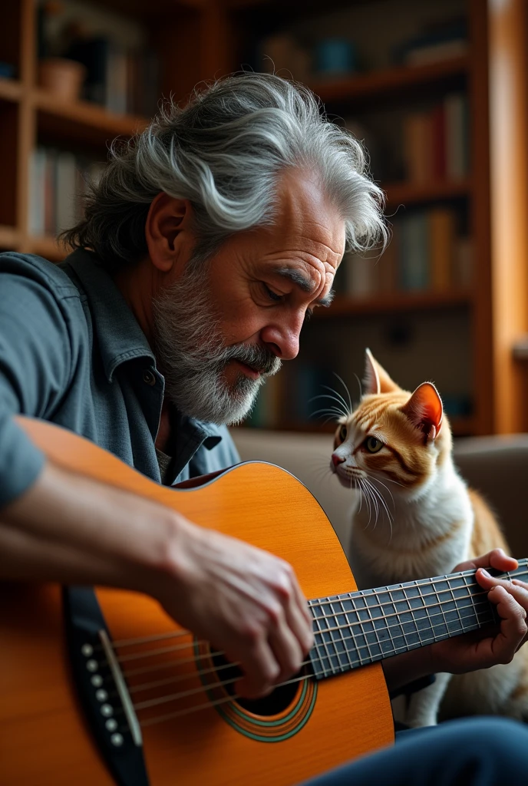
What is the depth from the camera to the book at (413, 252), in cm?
312.3
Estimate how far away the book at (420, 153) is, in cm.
310.9
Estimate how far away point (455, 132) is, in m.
2.982
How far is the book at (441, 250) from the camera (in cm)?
305.1
